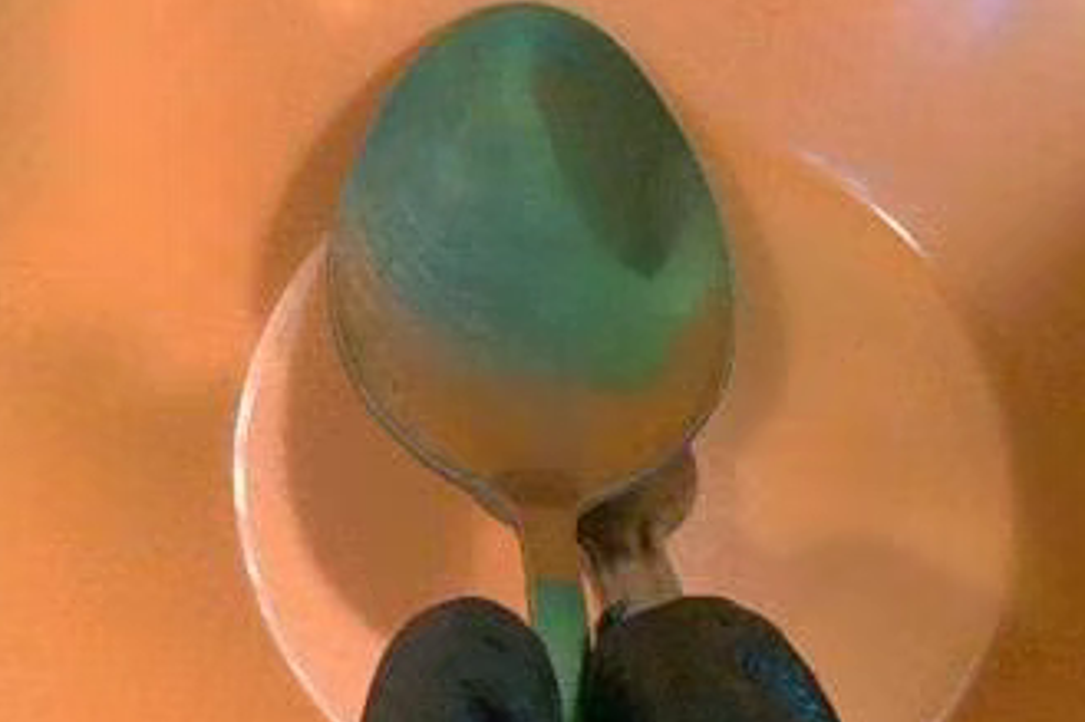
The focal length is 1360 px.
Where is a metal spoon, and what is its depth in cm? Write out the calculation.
Position in the image: (535, 258)
Opposite edges: (400, 443), (726, 237)
Size in the image = √((726 - 400)² + (443 - 237)²) = 386 px
True size ≈ 4.2 cm
Depth = focal length × true size / size in the image = 1360 × 4.2 / 386 = 14.8 cm
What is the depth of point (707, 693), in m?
0.08
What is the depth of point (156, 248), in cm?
13.9
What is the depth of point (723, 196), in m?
0.15
